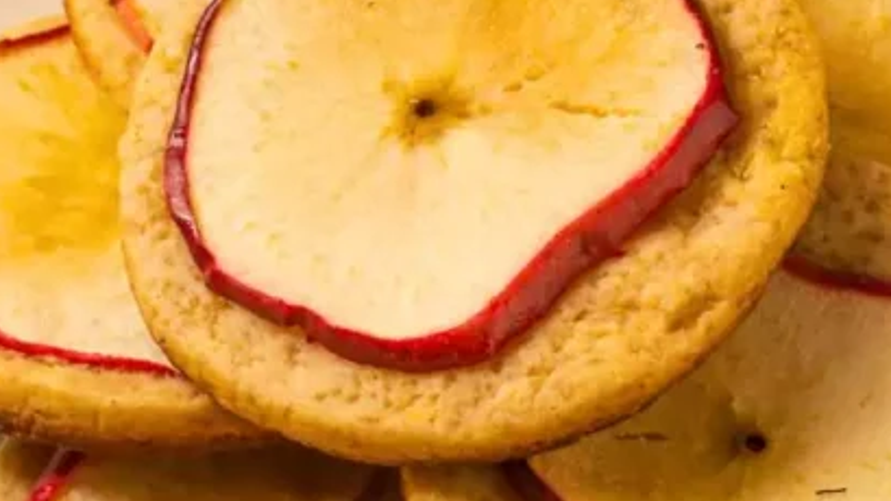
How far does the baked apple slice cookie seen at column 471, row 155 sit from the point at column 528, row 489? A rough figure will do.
My estimate is 37 mm.

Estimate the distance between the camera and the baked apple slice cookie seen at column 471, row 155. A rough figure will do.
I'd say 403 mm.

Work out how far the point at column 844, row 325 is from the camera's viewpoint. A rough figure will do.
Estimated at 412 mm.

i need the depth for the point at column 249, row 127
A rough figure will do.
409 mm or so.

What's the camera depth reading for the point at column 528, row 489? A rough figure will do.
It's roughly 403 mm from the lens.

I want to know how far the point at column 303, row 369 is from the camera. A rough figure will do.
Estimated at 397 mm.

